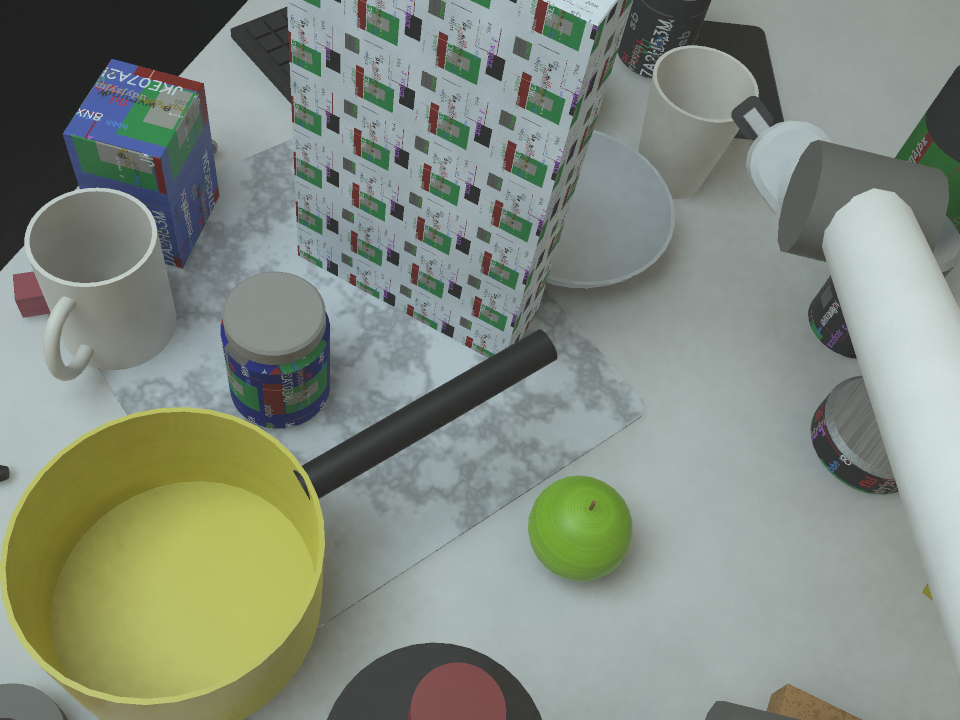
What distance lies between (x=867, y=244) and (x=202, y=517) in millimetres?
440

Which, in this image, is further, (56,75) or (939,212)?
(56,75)

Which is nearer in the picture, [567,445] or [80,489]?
[80,489]

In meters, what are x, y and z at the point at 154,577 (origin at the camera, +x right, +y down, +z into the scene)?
(-0.203, 0.136, 0.628)

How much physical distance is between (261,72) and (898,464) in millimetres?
696

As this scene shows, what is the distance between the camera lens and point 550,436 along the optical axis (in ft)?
2.367

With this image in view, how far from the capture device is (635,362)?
768mm

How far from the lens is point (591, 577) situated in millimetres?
639

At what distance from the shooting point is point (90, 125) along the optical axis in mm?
663

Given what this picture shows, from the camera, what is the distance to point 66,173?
6.180 ft

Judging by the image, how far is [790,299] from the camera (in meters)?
0.820

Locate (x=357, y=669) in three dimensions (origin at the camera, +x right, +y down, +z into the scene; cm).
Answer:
(-7.6, 19.1, 62.1)

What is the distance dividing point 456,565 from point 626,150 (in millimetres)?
372

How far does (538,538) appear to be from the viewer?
638mm

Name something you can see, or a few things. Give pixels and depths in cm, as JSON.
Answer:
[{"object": "box", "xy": [149, 149], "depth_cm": 65.9}, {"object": "cube", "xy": [29, 295], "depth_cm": 70.2}]

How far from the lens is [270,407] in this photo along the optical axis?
0.666 meters

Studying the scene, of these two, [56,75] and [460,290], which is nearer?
[460,290]

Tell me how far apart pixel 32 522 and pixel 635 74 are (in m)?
0.651
